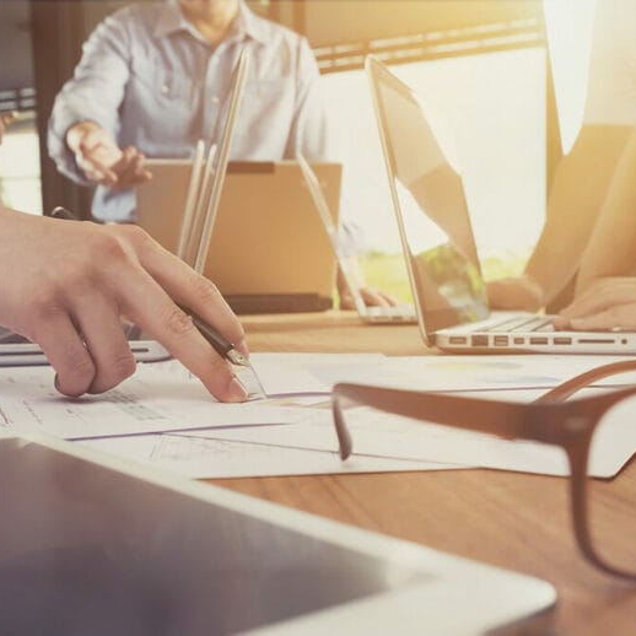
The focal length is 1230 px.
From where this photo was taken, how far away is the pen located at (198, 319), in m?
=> 0.657 meters
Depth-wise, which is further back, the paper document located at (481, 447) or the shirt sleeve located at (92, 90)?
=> the shirt sleeve
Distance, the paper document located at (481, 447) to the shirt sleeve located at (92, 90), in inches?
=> 66.2 inches
